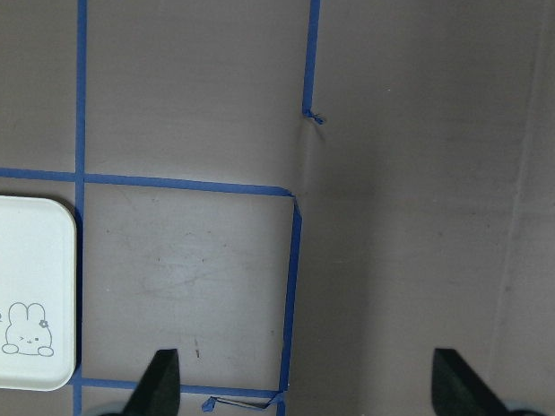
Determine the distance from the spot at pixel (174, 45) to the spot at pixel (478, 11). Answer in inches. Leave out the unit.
12.6
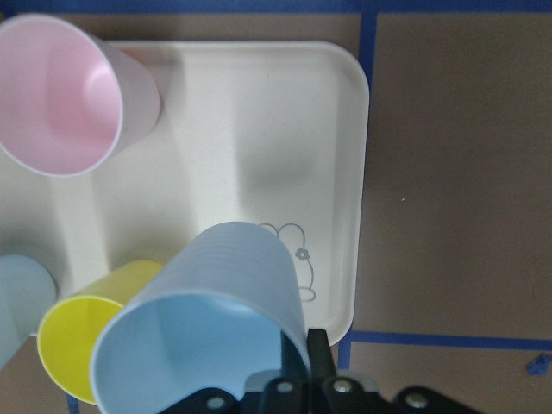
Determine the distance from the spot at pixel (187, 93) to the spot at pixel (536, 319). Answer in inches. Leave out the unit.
12.2
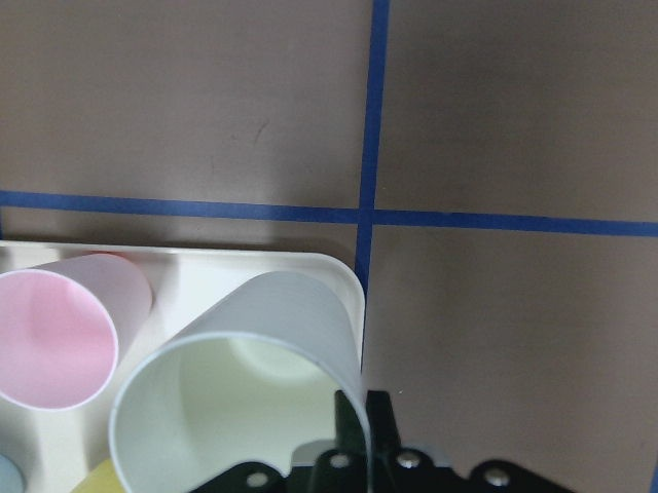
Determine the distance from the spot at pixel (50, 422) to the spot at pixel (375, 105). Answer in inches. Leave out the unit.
12.3
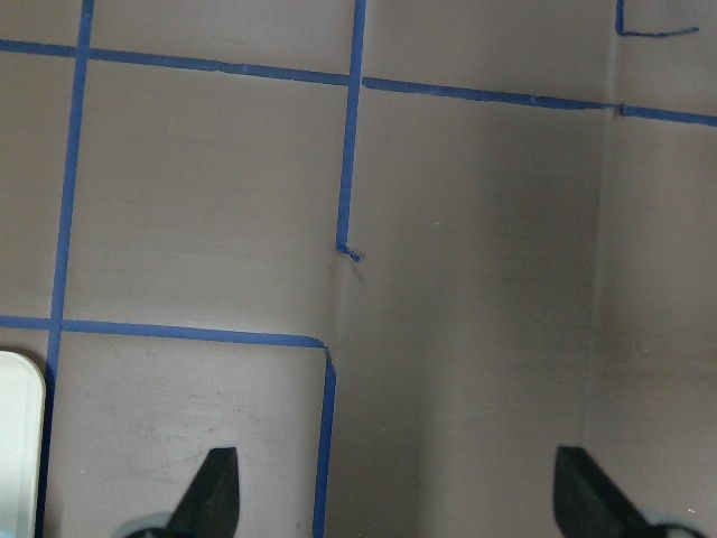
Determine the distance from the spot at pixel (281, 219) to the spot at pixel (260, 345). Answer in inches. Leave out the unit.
4.5
